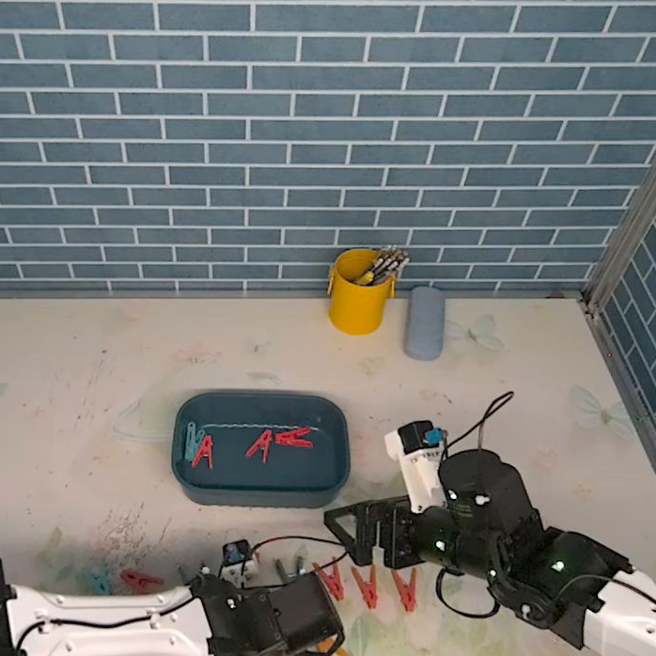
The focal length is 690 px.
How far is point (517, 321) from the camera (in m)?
1.215
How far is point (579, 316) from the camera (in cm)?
122.2
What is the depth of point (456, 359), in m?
1.148
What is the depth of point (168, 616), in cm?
54.8
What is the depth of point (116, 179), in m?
1.088
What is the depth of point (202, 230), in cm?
116.4
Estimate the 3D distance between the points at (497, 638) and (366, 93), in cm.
74.7
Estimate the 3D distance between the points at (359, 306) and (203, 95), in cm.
42.2
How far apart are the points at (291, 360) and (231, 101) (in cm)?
40.9
